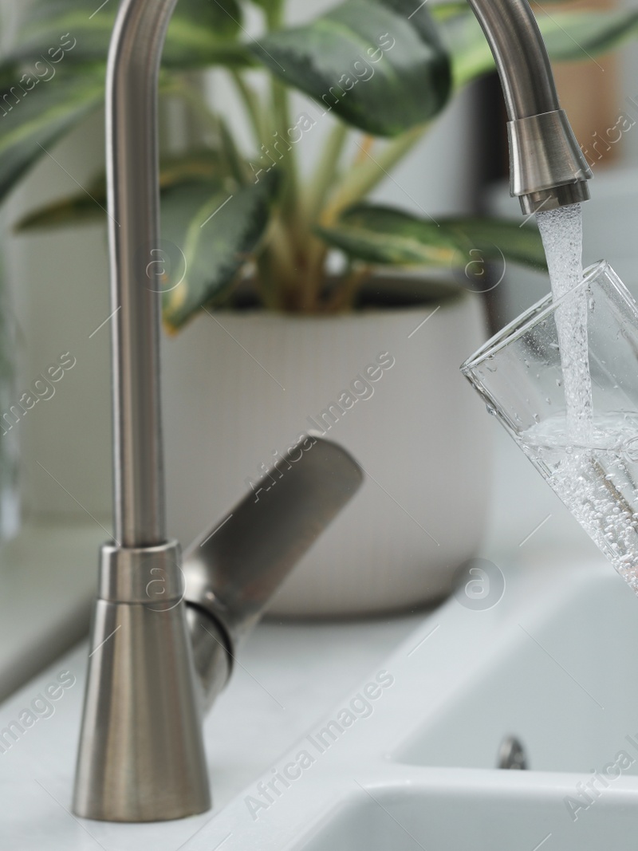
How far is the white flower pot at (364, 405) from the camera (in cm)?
137.6
